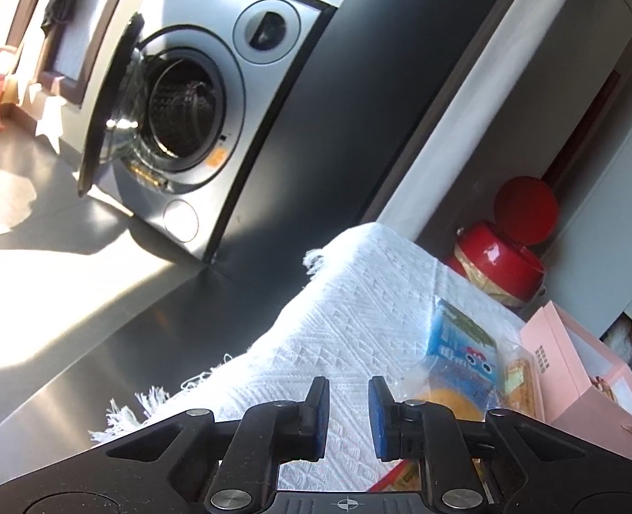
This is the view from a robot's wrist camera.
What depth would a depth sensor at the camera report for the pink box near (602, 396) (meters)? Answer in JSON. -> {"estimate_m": 0.291}
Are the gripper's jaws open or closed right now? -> Partly open
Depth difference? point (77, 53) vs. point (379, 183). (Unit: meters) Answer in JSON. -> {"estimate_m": 0.250}
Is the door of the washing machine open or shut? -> The washing machine's door is open.
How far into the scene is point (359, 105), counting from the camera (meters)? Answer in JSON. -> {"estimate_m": 0.876}
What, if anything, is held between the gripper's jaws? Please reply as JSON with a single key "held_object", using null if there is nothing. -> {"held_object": null}
